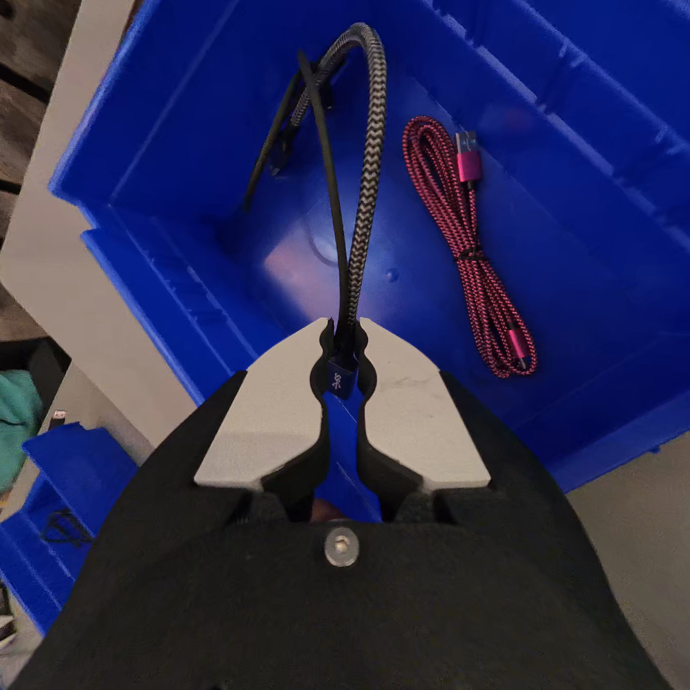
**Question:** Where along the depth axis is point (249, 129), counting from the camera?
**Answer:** 19.4cm

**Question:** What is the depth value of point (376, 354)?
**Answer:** 10.1cm

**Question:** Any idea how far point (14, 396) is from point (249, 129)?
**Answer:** 83.7cm

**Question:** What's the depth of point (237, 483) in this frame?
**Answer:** 6.2cm

